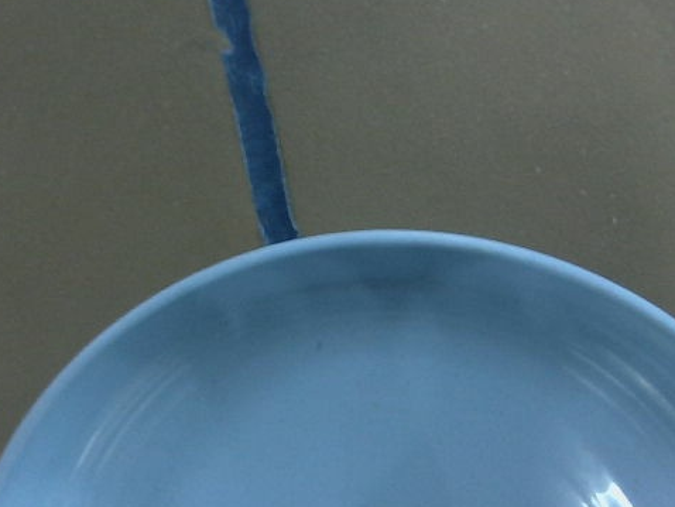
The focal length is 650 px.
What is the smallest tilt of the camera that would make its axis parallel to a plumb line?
6 deg
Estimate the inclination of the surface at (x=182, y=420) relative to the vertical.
68 deg
